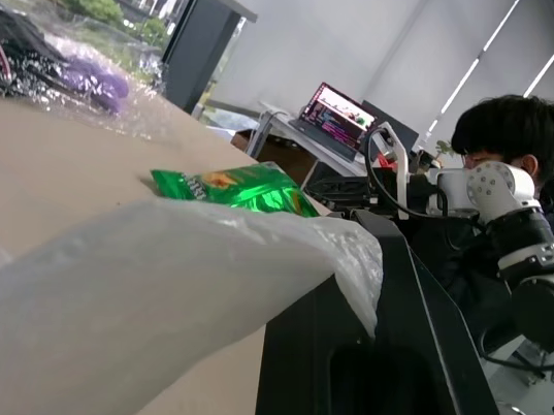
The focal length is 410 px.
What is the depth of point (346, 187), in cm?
46.5
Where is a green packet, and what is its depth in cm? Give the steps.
Pixel: (258, 187)
Edges: (152, 175), (299, 190)
Size in pixels = sqrt((299 - 152)^2 + (190 - 175)^2) = 148 px
Real size ≈ 16.2 cm
Depth = focal length * real size / size in pixels = 410 * 16.2 / 148 = 44.9 cm
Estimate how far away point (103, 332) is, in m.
0.086
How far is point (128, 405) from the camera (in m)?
0.090
